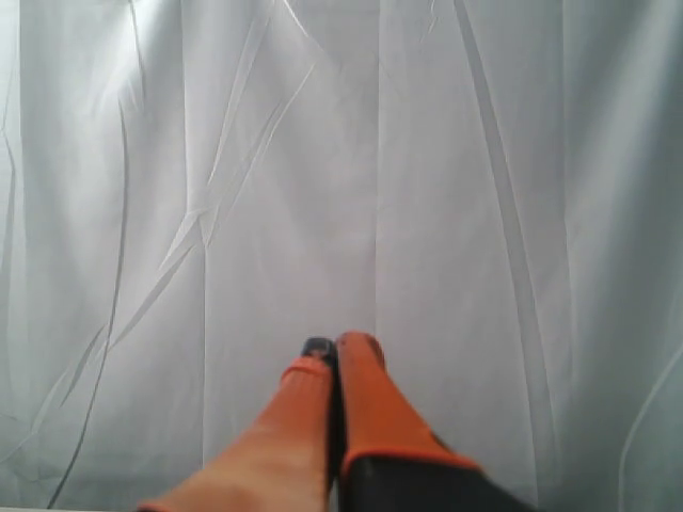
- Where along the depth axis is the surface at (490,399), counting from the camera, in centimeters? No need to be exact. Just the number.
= 72
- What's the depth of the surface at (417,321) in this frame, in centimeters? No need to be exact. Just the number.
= 73
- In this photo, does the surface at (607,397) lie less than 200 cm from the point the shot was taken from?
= yes
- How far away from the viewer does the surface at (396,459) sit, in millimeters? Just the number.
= 71
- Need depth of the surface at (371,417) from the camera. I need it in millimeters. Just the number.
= 83
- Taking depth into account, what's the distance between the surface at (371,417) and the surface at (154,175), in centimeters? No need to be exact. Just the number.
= 73
